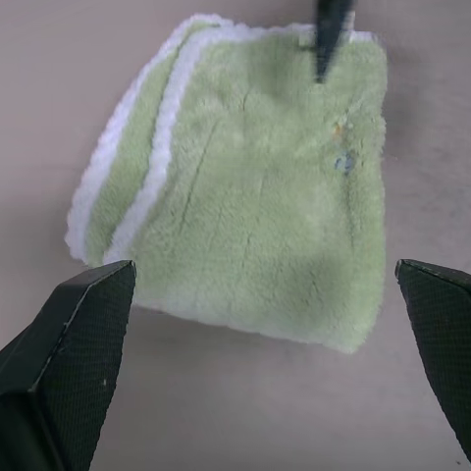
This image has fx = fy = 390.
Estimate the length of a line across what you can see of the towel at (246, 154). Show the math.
True size: about 12.7 cm
Edge pixels: (106, 126), (382, 183)
Size in the image = sqrt((382 - 106)^2 + (183 - 126)^2) = 282 px
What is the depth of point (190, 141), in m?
0.170
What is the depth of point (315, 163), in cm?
16.5
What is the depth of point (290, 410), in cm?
14.7
